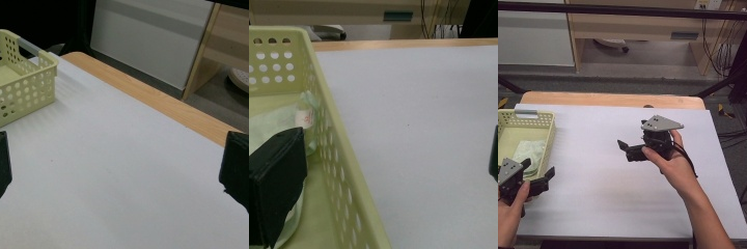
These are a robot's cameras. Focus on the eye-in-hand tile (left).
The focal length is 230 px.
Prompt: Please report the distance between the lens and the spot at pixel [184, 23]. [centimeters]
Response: That's 134.1cm.

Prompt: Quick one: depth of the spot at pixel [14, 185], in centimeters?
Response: The spot at pixel [14, 185] sits about 28.2cm away.

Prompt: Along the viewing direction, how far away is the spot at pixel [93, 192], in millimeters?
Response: Maybe 293mm.

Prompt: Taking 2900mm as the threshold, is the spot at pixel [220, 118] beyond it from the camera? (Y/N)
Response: N

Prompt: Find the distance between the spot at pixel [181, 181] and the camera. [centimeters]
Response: Close to 32.8cm.

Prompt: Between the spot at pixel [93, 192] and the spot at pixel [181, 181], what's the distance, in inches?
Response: It's about 4.9in.

